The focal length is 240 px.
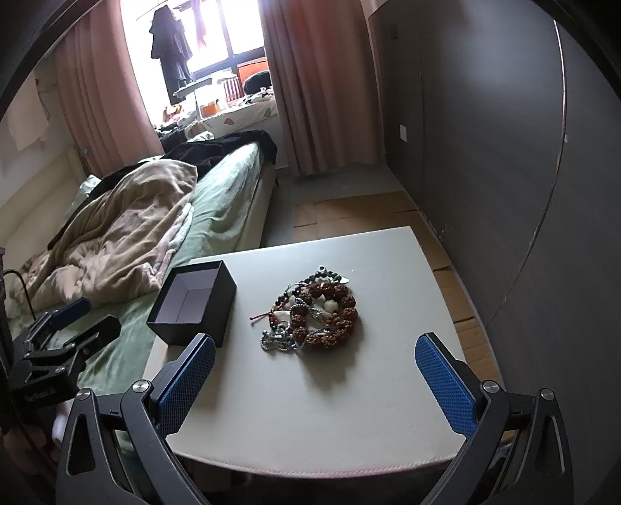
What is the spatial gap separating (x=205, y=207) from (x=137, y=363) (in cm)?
49.8

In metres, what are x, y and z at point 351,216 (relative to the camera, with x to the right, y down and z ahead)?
(0.199, -0.266, 1.225)

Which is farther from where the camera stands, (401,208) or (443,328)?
(401,208)

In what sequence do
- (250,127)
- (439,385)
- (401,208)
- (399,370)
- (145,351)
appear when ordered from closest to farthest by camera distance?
(439,385) → (399,370) → (145,351) → (401,208) → (250,127)

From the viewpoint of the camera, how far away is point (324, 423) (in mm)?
206

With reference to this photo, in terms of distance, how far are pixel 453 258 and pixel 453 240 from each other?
0.239 feet

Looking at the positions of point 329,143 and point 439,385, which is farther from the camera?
point 329,143

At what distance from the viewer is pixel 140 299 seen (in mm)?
397

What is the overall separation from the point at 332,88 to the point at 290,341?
152.1 centimetres

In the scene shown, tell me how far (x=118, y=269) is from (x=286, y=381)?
0.443 metres

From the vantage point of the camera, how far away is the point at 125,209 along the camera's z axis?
576mm

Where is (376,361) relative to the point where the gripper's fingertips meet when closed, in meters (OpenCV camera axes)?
(0.069, 0.068, 0.118)

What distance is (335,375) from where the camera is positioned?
245 millimetres

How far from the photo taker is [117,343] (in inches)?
12.59

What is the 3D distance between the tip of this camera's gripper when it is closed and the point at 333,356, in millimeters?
150

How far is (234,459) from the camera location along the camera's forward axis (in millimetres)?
182

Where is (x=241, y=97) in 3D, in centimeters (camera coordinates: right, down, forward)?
(-70.8, -166.4, 184.0)

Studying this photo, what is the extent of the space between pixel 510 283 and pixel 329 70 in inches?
57.81

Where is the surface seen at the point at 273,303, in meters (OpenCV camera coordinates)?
(-0.057, 0.052, 0.338)

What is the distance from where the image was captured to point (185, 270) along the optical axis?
350 millimetres

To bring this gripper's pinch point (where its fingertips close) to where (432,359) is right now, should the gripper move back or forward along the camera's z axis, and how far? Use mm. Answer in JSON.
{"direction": "back", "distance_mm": 42}

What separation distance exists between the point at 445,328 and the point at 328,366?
0.482 feet

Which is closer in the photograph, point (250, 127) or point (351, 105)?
point (351, 105)

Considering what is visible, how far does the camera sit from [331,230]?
117.6 centimetres

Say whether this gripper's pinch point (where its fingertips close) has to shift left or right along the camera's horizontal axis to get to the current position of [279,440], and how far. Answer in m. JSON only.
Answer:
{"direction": "left", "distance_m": 0.037}

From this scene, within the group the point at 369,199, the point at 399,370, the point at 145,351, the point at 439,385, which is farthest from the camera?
the point at 369,199

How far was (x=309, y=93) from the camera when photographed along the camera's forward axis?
3.964 feet
